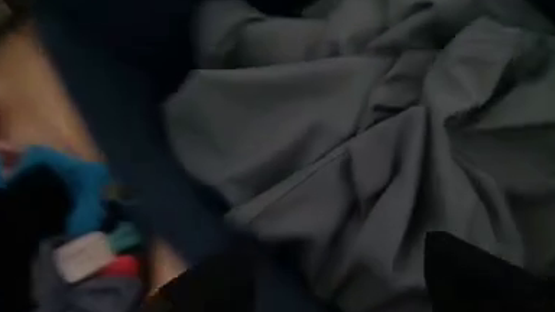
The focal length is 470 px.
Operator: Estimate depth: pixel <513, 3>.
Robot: 299 millimetres
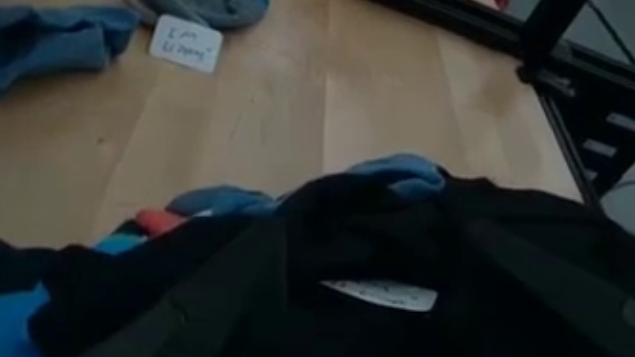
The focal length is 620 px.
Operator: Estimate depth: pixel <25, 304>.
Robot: 219 millimetres
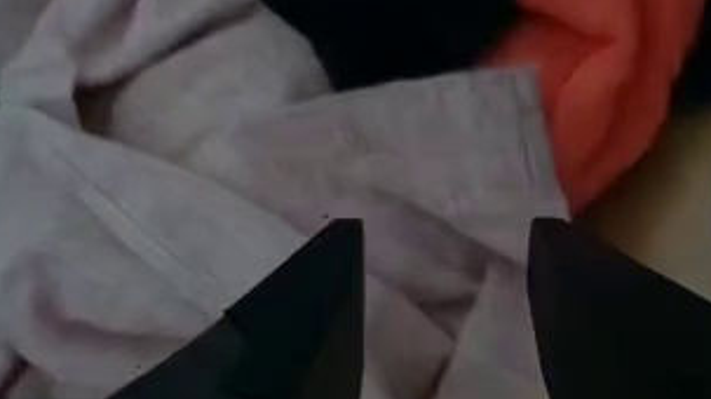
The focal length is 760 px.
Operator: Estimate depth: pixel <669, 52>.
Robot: 203 millimetres
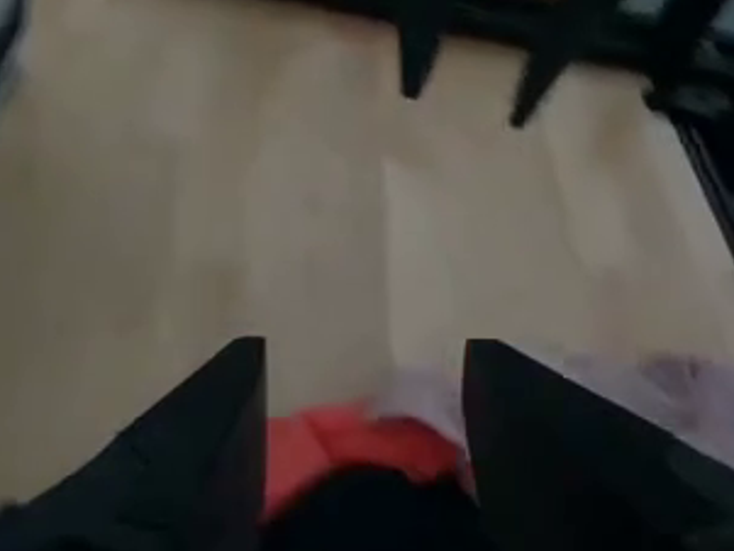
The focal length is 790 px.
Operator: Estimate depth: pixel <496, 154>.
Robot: 576 millimetres
